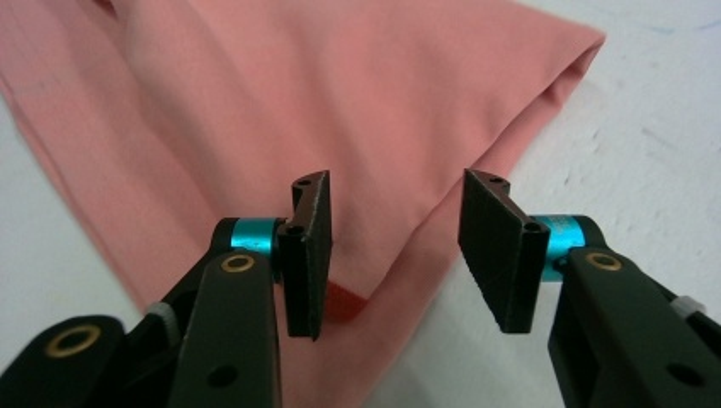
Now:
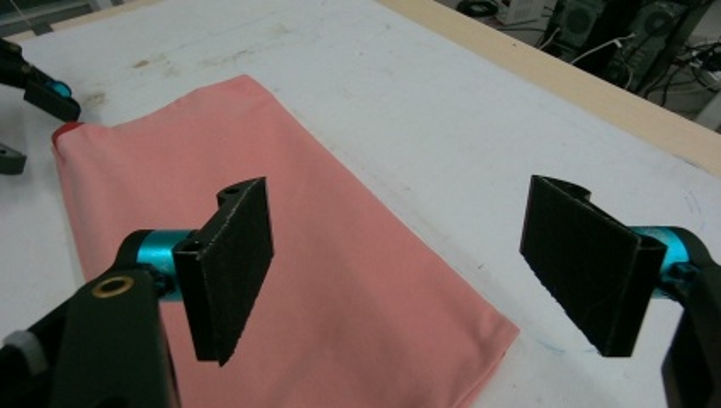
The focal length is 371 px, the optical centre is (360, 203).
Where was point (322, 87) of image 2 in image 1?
out of view
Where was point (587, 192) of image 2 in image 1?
on the gripper
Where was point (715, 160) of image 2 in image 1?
out of view
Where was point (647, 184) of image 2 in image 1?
out of view
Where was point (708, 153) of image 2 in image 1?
out of view
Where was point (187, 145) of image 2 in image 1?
out of view
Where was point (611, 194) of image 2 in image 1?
out of view
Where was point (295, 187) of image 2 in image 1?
out of view
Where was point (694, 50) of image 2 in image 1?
out of view
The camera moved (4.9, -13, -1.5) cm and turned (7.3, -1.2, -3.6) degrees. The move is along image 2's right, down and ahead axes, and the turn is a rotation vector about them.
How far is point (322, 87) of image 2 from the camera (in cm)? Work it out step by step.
In image 1: out of view, so can't triangulate
Depth by eye ≈ 35.3 cm
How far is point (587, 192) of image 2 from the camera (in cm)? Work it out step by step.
In image 1: it moves with the camera, so can't triangulate
Depth by eye ≈ 9.3 cm
